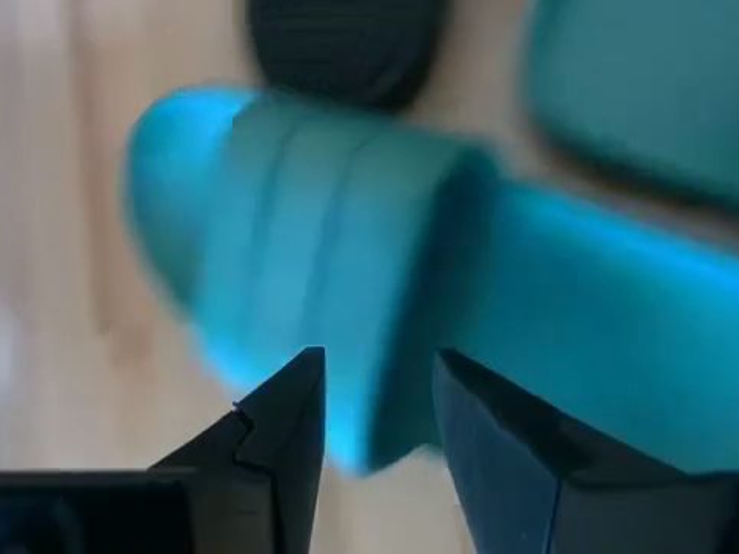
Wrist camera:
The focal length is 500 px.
| depth of the spot at pixel (673, 337) | 16.4cm. |
| camera depth of the spot at pixel (264, 430) | 6.7cm. |
| farther target (the spot at pixel (479, 507), the spot at pixel (548, 26)) | The spot at pixel (548, 26). |
